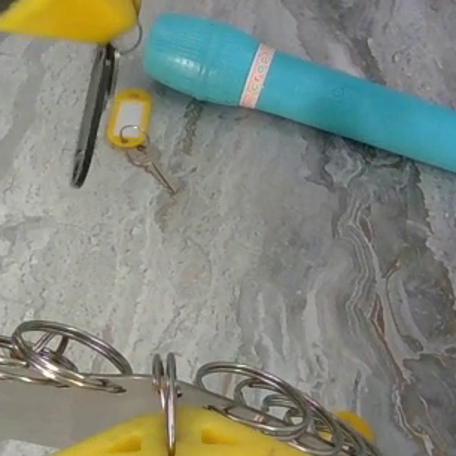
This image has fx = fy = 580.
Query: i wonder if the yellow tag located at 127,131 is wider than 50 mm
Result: No.
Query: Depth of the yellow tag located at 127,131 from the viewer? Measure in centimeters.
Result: Approximately 32.6 cm.
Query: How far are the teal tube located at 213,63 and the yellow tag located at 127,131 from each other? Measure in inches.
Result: Estimated: 2.4 in.
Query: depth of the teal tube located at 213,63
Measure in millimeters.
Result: That's 321 mm.
